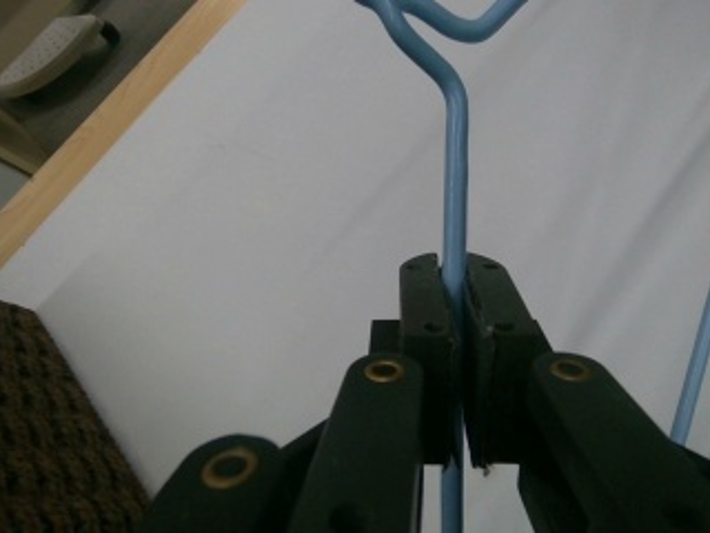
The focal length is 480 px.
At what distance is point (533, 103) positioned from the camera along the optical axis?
0.257 meters

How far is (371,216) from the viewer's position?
10.69 inches

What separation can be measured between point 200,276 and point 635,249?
9.55 inches

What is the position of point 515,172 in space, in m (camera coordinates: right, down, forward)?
(0.084, -0.050, 0.246)

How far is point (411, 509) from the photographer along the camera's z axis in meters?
0.050

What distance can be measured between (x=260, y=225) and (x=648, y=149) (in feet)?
0.715

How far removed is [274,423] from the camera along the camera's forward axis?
24.8cm

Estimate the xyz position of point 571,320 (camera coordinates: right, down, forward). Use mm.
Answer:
(97, 24, 207)

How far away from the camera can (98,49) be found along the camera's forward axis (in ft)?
5.531

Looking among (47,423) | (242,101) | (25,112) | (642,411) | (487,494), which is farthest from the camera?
(25,112)

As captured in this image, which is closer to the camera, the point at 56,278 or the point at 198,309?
the point at 198,309

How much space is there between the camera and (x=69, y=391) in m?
0.289

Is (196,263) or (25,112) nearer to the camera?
(196,263)

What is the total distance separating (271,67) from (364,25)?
0.074 meters

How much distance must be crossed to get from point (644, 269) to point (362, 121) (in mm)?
183

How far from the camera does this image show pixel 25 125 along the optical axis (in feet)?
5.498

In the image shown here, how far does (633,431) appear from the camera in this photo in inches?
2.18
